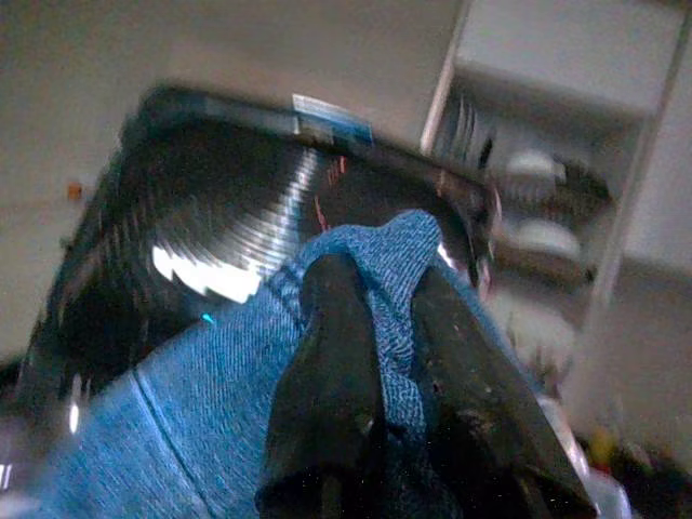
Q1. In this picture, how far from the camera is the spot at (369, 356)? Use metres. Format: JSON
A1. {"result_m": 0.064}

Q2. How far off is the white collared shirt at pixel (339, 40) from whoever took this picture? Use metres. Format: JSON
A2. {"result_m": null}

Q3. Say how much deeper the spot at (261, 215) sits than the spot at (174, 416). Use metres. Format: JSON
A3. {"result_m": 0.523}

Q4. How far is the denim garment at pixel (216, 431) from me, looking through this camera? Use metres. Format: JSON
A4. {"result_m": 0.095}

